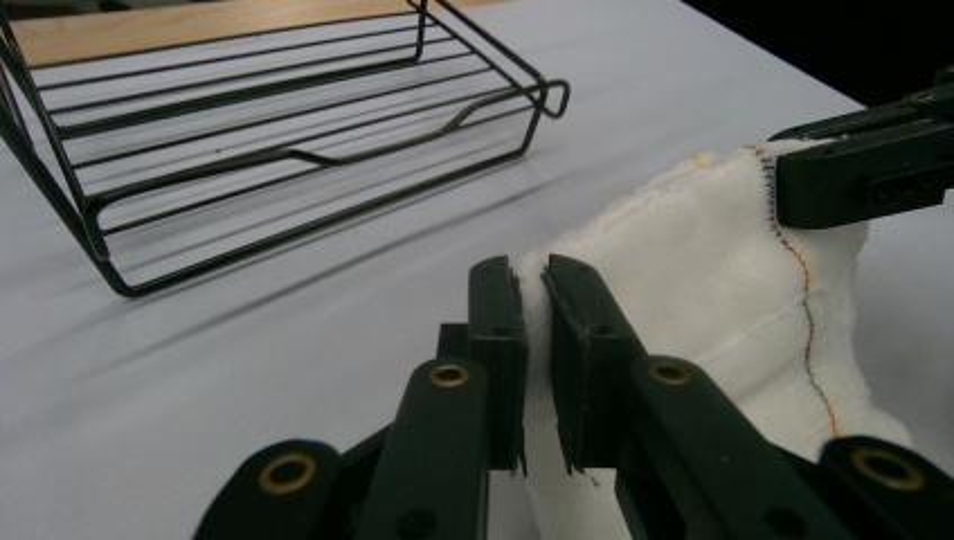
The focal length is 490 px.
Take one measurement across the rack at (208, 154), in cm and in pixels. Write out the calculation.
True size ≈ 20.8 cm
Edges: (12, 148), (525, 148)
Size in pixels = 525 − 12 = 513 px
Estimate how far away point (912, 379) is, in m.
0.216
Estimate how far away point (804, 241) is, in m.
0.132
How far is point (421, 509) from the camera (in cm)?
4.8
